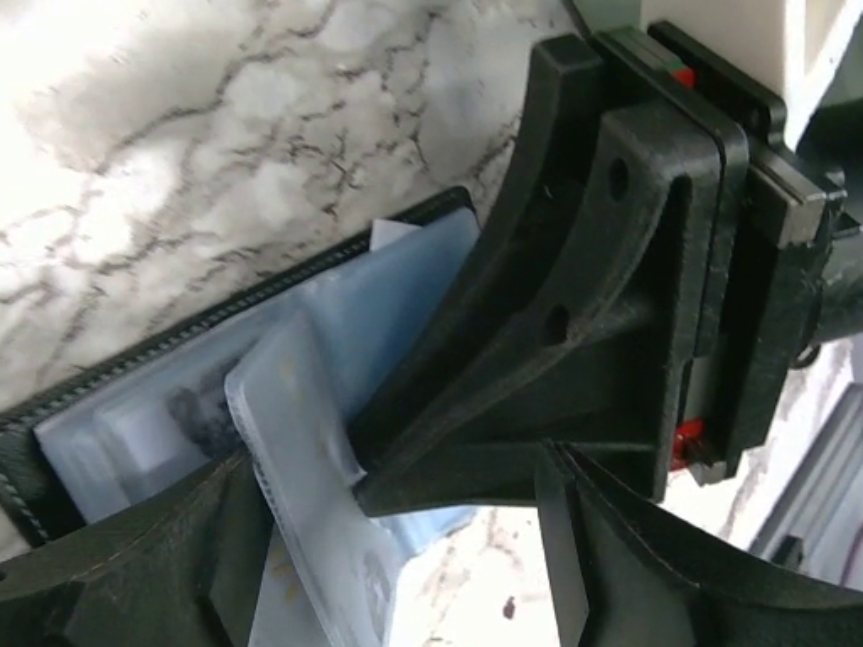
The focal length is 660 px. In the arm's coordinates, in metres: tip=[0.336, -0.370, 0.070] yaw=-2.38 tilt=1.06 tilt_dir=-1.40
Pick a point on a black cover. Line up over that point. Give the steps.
Black cover: at (9, 459)
Where the gripper would land: (281, 432)
Offset right in the image ≈ -0.067 m
Offset up in the image ≈ 0.001 m
Image right, in the arm's axes = (cos(yaw), sin(yaw)) = (cos(-2.38), sin(-2.38)) = (-0.724, -0.690)
Image up, in the arm's axes = (-sin(yaw), cos(yaw)) = (0.690, -0.724)
Move = offset right · image right + offset up · image up = -0.067 · (-0.724, -0.690) + 0.001 · (0.690, -0.724) = (0.049, 0.046) m
Goal = tip + move = (0.336, -0.370) + (0.049, 0.046) = (0.385, -0.324) m
Length of the move = √(0.049² + 0.046²) = 0.067 m
Lined up before the move (within 0.02 m)? 0.067 ≥ 0.02, so no
